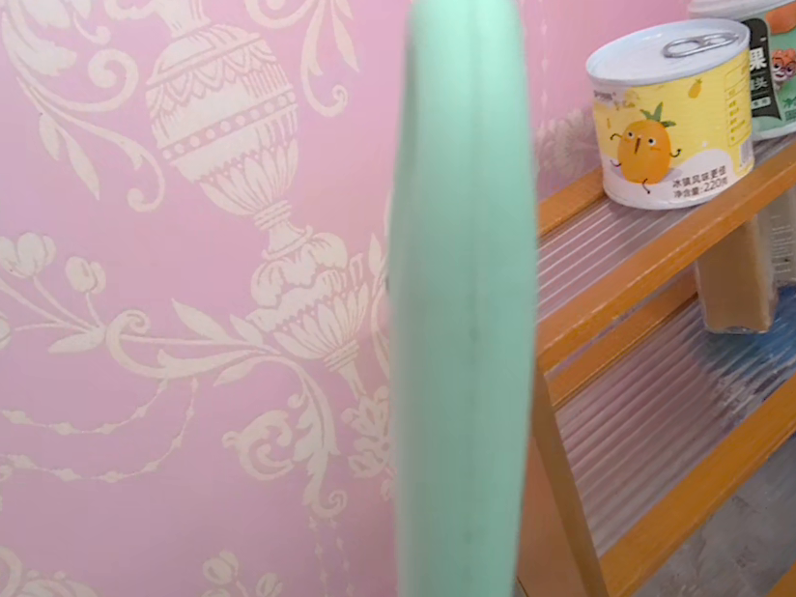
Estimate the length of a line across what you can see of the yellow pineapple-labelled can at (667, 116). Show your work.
Real span ~ 6.9 cm
Opposite edges: (596, 127), (750, 104)
Span in pixels = sqrt((750 - 596)**2 + (127 - 104)**2) = 156 px
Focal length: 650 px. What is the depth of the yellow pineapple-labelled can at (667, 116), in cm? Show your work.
Depth = focal length * real span / span in pixels = 650 * 6.9 / 156 = 28.8 cm
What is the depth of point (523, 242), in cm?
5.4
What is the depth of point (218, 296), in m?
0.39
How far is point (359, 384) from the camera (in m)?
0.45
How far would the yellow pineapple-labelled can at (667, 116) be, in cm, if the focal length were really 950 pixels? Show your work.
Depth = focal length * real span / span in pixels = 950 * 6.9 / 156 = 42.0 cm
